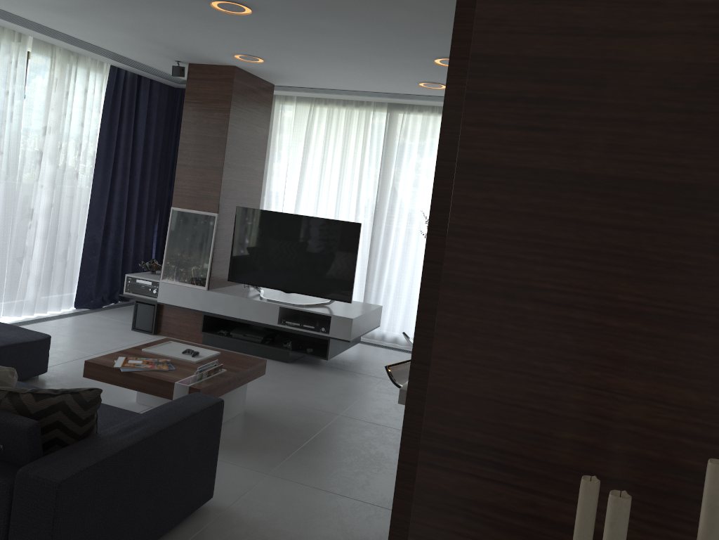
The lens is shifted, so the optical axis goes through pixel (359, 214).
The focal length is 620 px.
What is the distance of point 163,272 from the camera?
577 centimetres

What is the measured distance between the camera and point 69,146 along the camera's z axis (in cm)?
613

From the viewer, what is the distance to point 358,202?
6761mm

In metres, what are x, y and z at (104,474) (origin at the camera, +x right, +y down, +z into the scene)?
(-0.88, 0.89, 2.13)

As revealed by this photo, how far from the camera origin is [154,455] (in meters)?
2.40

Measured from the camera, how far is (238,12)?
3.85 metres

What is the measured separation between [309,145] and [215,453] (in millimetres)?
4533

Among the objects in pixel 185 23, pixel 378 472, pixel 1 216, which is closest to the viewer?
pixel 378 472

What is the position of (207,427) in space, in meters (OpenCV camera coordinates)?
(-0.67, 0.94, 2.75)

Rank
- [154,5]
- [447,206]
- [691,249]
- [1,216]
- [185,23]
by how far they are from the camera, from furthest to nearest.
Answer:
[1,216]
[185,23]
[154,5]
[447,206]
[691,249]

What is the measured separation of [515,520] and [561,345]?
20 centimetres

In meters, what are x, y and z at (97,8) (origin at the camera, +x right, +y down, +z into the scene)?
(-1.77, -1.39, 4.19)

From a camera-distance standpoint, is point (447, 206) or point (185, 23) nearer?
point (447, 206)

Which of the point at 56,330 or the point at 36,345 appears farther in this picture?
the point at 56,330

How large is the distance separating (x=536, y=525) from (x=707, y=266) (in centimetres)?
33

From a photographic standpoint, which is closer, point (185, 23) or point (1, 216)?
point (185, 23)

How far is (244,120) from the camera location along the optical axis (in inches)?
232

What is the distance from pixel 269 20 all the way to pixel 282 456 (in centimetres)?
265

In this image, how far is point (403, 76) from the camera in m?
5.16

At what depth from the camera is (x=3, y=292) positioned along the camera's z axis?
5.57 meters

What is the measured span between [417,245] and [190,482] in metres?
4.18

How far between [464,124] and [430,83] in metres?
4.72

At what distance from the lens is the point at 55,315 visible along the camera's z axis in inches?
239
